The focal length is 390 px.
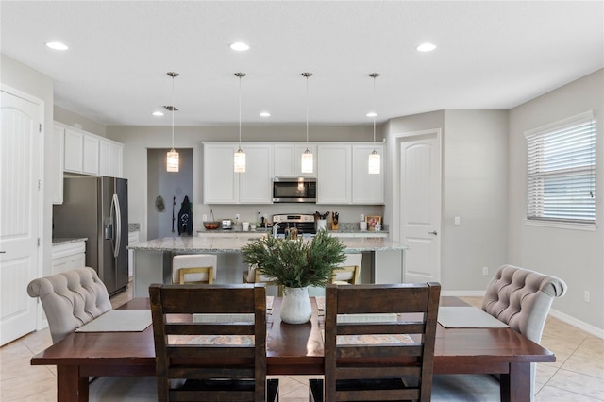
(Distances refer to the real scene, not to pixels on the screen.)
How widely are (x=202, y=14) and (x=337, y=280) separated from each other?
237 centimetres

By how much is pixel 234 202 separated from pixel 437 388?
482cm

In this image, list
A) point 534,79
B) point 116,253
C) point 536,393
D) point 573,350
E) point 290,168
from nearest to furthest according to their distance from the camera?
point 536,393 < point 573,350 < point 534,79 < point 116,253 < point 290,168

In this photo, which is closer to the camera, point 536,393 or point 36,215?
point 536,393

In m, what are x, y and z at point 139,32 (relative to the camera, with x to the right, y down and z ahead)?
(-1.21, -1.25, 2.86)

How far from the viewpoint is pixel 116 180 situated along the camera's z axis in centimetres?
516

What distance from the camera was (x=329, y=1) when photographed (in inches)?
95.3

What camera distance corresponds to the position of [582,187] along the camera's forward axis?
391 centimetres

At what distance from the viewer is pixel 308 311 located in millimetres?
1803

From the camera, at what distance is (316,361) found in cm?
140

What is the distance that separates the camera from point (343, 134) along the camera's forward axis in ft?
21.0

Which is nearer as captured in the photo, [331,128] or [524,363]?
[524,363]

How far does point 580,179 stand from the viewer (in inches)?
155

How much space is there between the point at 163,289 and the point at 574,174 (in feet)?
14.1

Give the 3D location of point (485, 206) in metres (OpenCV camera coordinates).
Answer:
(2.49, 0.07, 5.23)

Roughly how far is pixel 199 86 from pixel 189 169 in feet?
11.8

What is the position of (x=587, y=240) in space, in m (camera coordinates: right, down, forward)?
(2.81, 0.39, 3.80)

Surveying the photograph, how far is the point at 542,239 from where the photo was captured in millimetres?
4523

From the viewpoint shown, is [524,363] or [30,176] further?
[30,176]

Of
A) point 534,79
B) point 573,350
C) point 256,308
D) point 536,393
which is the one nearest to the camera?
point 256,308

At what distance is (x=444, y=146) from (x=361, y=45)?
103 inches

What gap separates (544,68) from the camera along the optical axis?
11.9 ft

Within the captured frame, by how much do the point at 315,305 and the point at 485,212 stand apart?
3.94 metres
